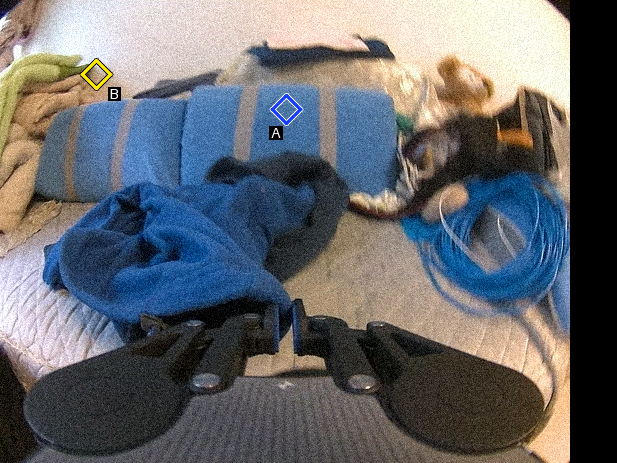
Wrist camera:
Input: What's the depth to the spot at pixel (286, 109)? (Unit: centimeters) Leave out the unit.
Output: 64.6
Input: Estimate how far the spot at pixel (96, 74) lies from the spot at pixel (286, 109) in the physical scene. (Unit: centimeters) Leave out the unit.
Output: 109.8
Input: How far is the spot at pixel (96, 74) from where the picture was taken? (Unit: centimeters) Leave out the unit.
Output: 88.6
